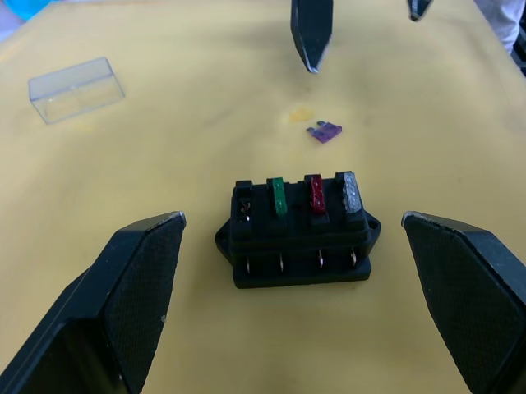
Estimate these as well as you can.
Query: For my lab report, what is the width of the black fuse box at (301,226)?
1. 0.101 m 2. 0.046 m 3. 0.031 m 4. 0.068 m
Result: 2
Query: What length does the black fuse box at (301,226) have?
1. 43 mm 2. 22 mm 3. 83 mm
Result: 3
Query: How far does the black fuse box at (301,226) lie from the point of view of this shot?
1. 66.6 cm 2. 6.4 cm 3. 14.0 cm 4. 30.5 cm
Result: 3
